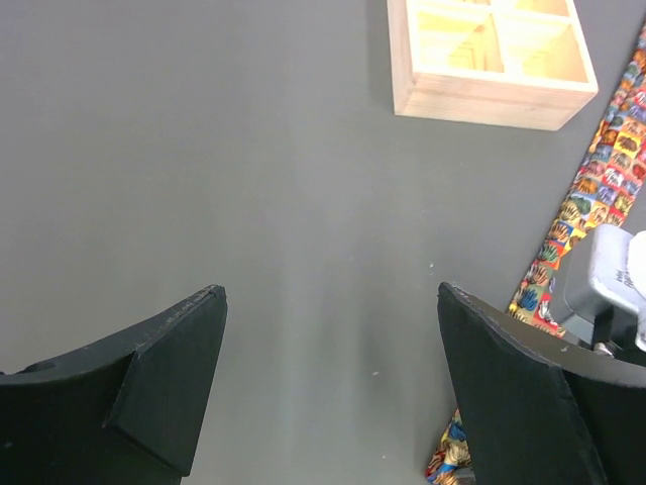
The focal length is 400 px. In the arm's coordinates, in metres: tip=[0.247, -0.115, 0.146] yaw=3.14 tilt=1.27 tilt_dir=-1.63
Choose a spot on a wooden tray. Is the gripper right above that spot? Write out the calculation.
Wooden tray: at (506, 63)
Spot straight below the gripper: (301, 345)
Error right in the picture: about 0.156 m
Error up in the picture: about 0.218 m
Picture right, in the arm's axes = (cos(yaw), sin(yaw)) = (cos(3.14), sin(3.14)) = (-1.000, 0.002)
Picture up, in the arm's axes = (-sin(yaw), cos(yaw)) = (-0.002, -1.000)
Move = error right * picture right + error up * picture up = 0.156 * (-1.000, 0.002) + 0.218 * (-0.002, -1.000) = (-0.156, -0.218) m
Goal = tip + move = (0.247, -0.115) + (-0.156, -0.218) = (0.091, -0.333) m
Length of the move = sqrt((-0.156)^2 + (-0.218)^2) = 0.268 m
Lined up (within 0.02 m)? 0.268 >= 0.02, so no
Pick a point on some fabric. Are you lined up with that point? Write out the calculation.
Fabric: at (611, 174)
Spot straight below the gripper: (301, 345)
Error right in the picture: about 0.271 m
Error up in the picture: about 0.151 m
Picture right, in the arm's axes = (cos(yaw), sin(yaw)) = (cos(3.14), sin(3.14)) = (-1.000, 0.002)
Picture up, in the arm's axes = (-sin(yaw), cos(yaw)) = (-0.002, -1.000)
Move = error right * picture right + error up * picture up = 0.271 * (-1.000, 0.002) + 0.151 * (-0.002, -1.000) = (-0.271, -0.150) m
Goal = tip + move = (0.247, -0.115) + (-0.271, -0.150) = (-0.024, -0.265) m
Length of the move = sqrt((-0.271)^2 + (-0.150)^2) = 0.310 m
Lined up (within 0.02 m)? 0.310 >= 0.02, so no
